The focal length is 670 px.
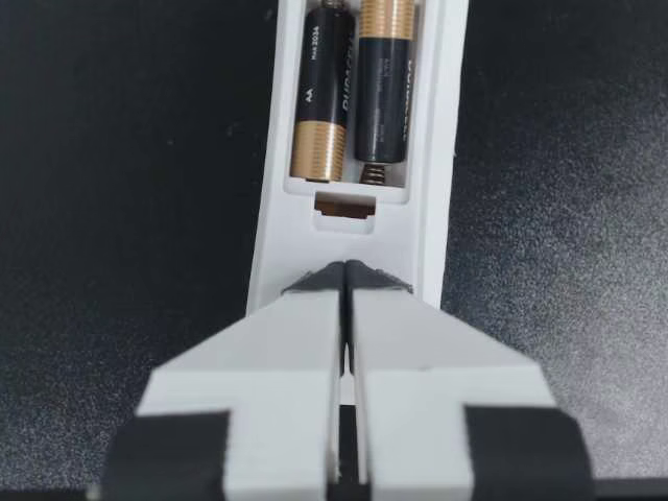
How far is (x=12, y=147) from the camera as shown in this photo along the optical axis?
203 millimetres

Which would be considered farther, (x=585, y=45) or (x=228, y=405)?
(x=585, y=45)

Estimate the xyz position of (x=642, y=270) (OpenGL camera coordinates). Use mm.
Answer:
(89, -7, -207)

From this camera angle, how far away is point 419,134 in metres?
0.173

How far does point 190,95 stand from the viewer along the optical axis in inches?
8.06

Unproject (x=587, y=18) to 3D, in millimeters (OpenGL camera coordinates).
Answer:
(73, 72, -209)

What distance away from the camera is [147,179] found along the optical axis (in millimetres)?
203

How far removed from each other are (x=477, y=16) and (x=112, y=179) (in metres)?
0.124

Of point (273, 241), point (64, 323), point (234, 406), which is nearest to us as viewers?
point (234, 406)

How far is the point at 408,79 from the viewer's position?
0.170 metres

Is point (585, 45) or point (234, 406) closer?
point (234, 406)

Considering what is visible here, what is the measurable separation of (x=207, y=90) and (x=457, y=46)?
77 millimetres

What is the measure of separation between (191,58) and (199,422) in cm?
16.7

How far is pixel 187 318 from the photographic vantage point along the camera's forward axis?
7.95 inches

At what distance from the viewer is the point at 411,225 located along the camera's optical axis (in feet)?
0.546

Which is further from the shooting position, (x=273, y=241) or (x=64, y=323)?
(x=64, y=323)

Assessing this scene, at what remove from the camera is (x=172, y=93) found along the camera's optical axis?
205 millimetres

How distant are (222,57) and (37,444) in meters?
0.130

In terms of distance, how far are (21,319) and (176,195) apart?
0.060m

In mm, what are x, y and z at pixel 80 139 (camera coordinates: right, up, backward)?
(-84, 33, -203)

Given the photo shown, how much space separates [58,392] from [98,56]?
0.103m

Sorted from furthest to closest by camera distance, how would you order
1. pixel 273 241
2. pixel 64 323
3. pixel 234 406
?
pixel 64 323 > pixel 273 241 > pixel 234 406

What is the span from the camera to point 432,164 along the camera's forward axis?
0.173m
